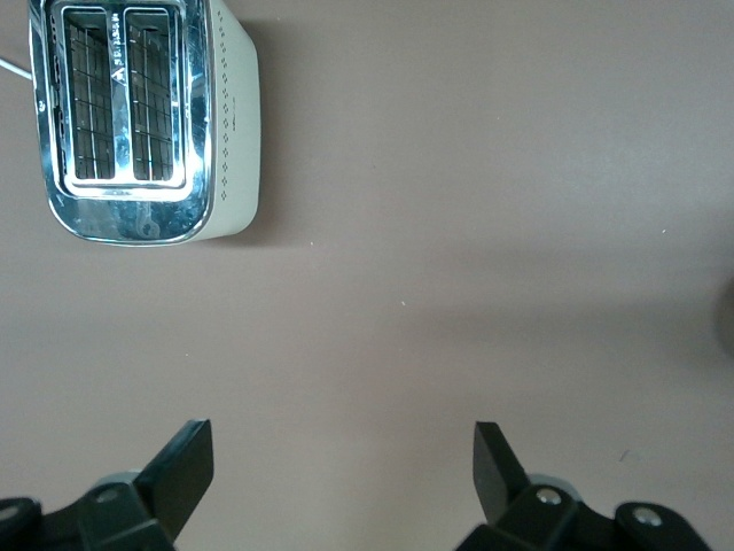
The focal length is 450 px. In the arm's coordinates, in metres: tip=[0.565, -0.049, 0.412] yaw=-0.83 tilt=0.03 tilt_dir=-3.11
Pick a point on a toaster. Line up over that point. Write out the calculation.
Toaster: at (146, 85)
Where the gripper would land: (369, 292)
Gap right in the picture ≈ -0.196 m
Gap up in the picture ≈ 0.213 m
Picture right, in the arm's axes = (cos(yaw), sin(yaw)) = (cos(-0.83), sin(-0.83)) = (0.675, -0.738)
Picture up, in the arm's axes = (-sin(yaw), cos(yaw)) = (0.738, 0.675)
Move = gap right × picture right + gap up × picture up = -0.196 × (0.675, -0.738) + 0.213 × (0.738, 0.675) = (0.025, 0.288) m
Goal = tip + move = (0.565, -0.049) + (0.025, 0.288) = (0.590, 0.239) m
Length of the move = √(0.025² + 0.288²) = 0.289 m
Lined up already (within 0.02 m)? 0.289 ≥ 0.02, so no
